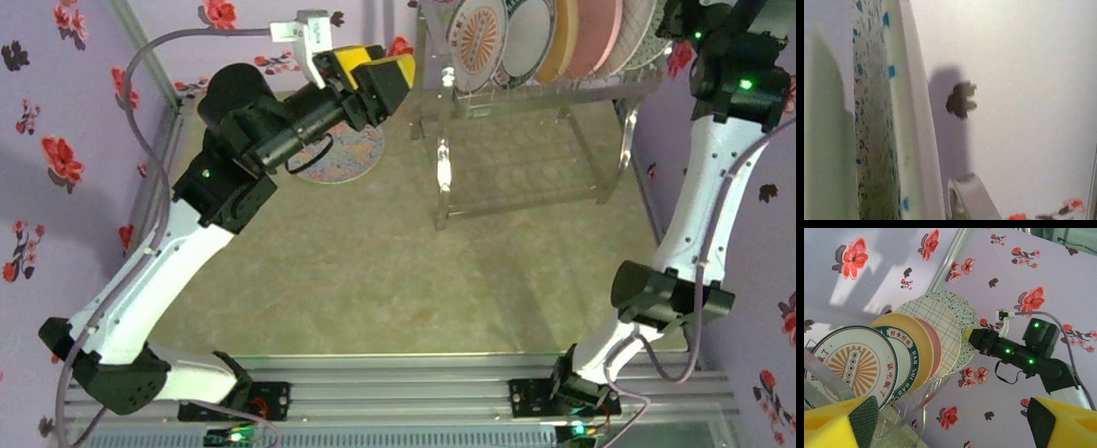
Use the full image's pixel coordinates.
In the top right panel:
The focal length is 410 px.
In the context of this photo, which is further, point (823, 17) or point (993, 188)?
point (993, 188)

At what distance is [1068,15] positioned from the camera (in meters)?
0.402

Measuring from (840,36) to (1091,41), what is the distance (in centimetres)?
24.1

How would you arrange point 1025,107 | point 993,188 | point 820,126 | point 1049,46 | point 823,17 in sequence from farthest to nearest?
point 993,188 > point 1025,107 > point 1049,46 > point 823,17 > point 820,126

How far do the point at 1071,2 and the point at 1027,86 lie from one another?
0.089 metres

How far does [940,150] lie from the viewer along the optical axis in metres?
0.461

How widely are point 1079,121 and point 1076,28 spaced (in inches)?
4.09

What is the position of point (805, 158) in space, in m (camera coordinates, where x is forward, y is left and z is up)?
(0.107, 0.039, -0.013)

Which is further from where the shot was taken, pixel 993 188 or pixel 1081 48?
pixel 993 188

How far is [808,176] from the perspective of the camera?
106 mm

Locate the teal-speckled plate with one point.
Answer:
[901, 169]

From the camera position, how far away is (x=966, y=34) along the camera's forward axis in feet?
1.324

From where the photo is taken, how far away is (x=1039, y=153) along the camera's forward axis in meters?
0.473

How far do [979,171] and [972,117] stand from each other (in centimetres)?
7.2

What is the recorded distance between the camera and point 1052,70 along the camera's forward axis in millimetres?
427

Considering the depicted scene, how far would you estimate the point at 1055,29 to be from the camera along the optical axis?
0.407m

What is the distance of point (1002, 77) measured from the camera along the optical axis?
426mm

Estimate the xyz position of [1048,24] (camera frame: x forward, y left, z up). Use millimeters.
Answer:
(405, -93, 79)
